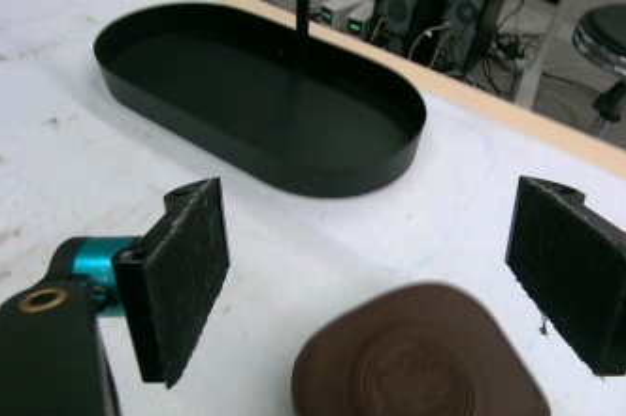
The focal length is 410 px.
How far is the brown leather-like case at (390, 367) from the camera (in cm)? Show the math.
Real span ≈ 10.4 cm
Edge pixels: (295, 367), (525, 367)
Span in pixels = 525 − 295 = 230 px
Depth = focal length × real span / span in pixels = 410 × 10.4 / 230 = 18.5 cm
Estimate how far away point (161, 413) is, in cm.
18.6
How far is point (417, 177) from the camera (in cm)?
30.6
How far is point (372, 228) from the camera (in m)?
0.27
